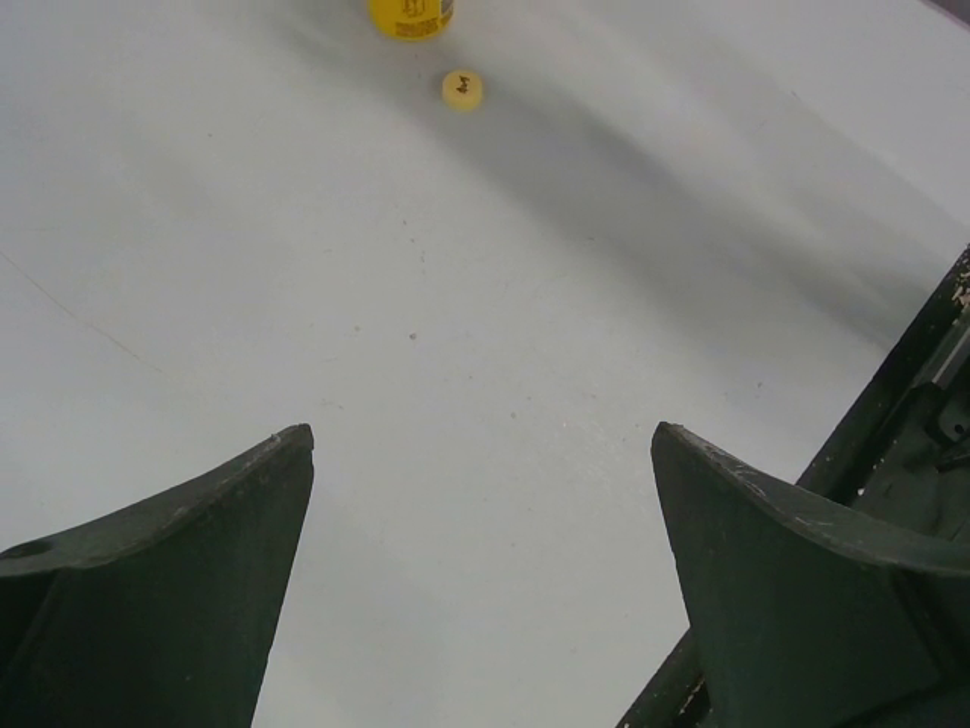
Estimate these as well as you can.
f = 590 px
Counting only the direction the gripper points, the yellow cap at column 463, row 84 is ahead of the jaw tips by 36.7 cm.
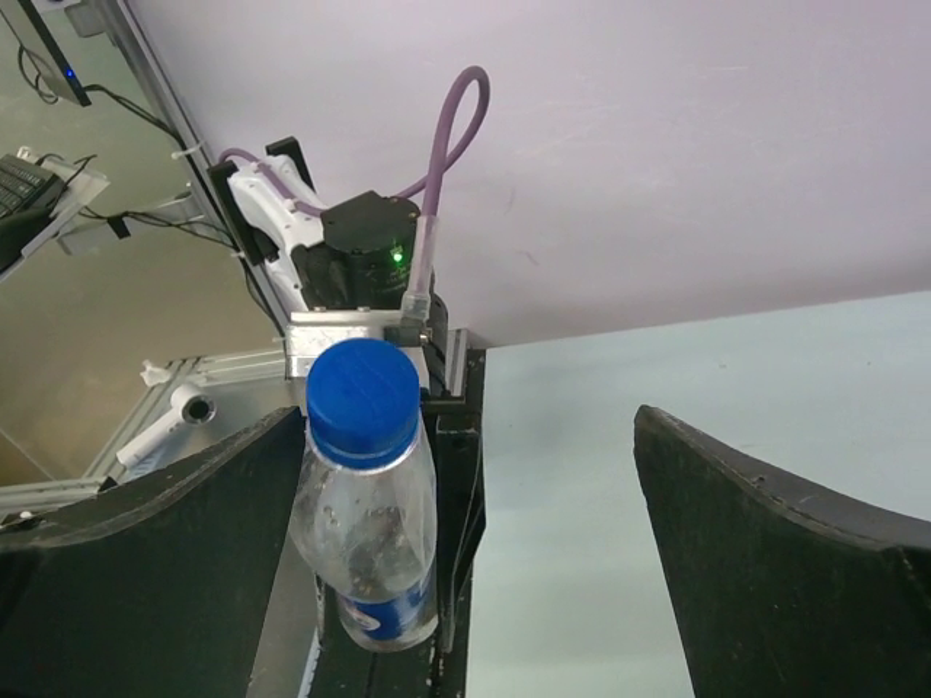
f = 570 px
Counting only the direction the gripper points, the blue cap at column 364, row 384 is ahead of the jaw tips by 0.6 cm.
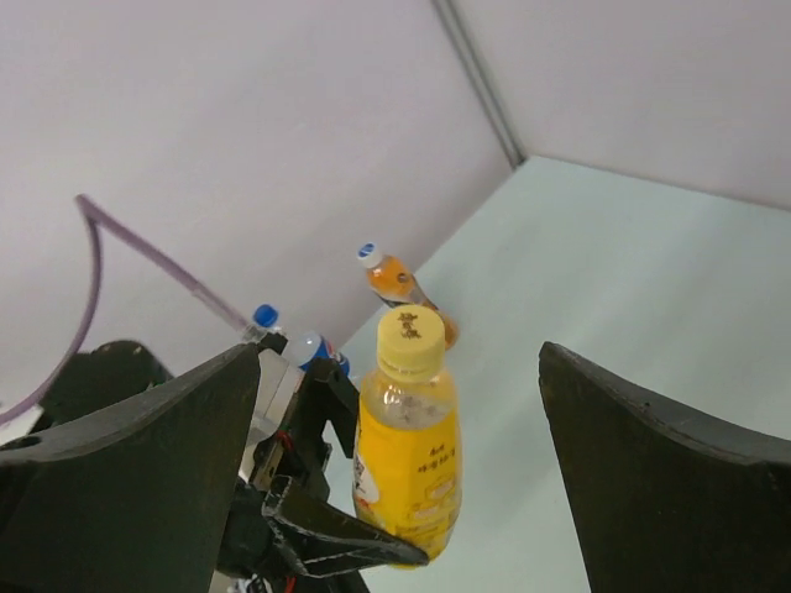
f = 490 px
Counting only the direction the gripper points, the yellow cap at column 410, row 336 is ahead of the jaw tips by 4.1 cm.
